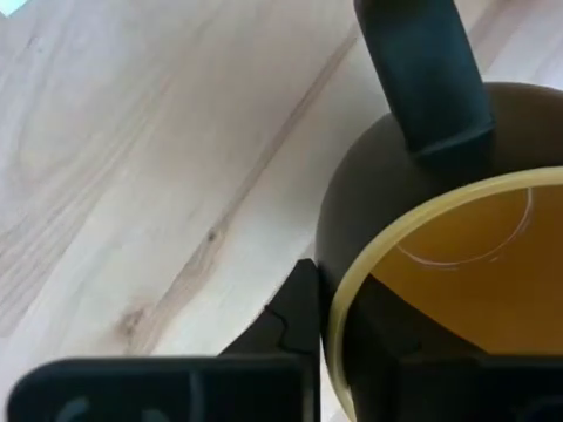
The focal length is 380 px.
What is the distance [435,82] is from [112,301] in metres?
0.16

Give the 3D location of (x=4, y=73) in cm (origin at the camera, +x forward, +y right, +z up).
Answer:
(13.0, -9.4, 4.7)

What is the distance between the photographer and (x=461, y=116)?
8.0 cm

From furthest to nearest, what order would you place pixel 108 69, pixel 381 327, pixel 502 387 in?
1. pixel 108 69
2. pixel 381 327
3. pixel 502 387

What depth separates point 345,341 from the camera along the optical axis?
8.8 centimetres

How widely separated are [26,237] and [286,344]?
0.14m

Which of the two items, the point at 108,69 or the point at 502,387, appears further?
the point at 108,69

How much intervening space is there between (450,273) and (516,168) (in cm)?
8.8

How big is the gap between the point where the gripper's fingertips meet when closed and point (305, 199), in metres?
0.08

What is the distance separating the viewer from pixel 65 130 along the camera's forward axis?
14.2 centimetres

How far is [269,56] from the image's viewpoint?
154 millimetres

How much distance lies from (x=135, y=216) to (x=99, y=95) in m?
0.05

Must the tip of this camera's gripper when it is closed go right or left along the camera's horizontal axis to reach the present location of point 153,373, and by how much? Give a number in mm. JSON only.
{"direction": "left", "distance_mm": 26}

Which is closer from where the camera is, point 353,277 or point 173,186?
point 353,277

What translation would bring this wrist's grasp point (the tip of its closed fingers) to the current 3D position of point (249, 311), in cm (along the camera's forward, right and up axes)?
(8.8, -3.0, -3.2)

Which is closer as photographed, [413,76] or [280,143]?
[413,76]

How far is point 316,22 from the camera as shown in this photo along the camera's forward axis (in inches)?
6.09

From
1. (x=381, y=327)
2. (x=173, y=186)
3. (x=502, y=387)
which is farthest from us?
(x=173, y=186)

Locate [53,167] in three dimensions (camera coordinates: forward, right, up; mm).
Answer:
(145, -86, 17)

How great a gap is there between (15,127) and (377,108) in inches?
5.74

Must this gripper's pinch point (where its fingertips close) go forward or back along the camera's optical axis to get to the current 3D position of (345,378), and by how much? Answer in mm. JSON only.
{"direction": "back", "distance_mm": 22}

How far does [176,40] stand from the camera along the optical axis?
14.2cm

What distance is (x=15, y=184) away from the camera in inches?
5.64

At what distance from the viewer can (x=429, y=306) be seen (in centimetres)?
13.9

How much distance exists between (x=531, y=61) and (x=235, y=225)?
0.17 metres

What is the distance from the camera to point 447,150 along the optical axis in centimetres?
8.0

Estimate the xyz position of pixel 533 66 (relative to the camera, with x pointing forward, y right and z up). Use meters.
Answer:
(0.194, 0.132, 0.076)
